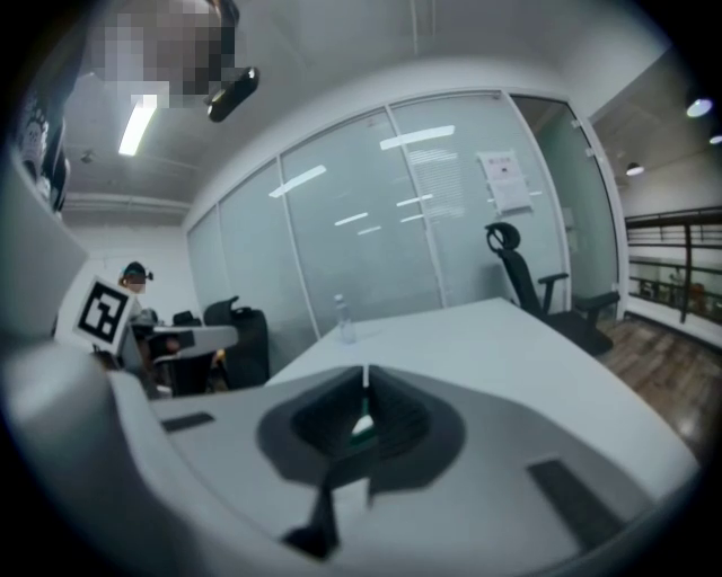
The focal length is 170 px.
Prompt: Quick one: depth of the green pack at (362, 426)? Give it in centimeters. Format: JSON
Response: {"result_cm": 22.1}

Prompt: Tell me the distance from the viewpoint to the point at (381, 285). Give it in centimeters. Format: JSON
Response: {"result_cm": 125.7}

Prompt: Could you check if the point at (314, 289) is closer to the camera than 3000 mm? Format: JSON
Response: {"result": true}

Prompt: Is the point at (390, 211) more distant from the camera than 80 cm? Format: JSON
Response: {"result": true}

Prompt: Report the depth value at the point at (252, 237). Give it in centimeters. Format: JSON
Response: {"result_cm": 155.1}

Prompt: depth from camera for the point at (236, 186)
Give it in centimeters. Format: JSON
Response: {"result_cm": 153.3}

